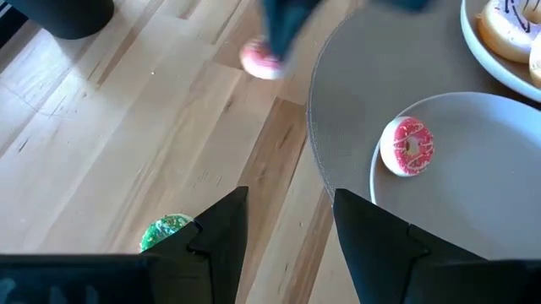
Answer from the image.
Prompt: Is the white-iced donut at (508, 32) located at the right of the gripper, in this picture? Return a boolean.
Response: true

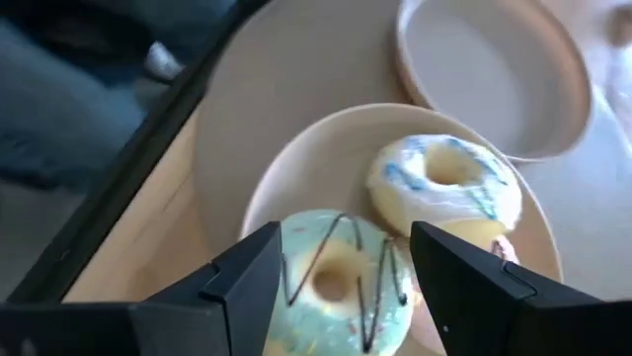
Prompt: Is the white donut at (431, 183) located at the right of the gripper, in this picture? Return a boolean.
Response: true

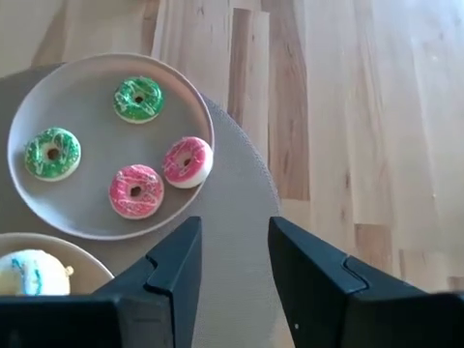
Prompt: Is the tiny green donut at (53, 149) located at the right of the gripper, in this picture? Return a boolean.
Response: false

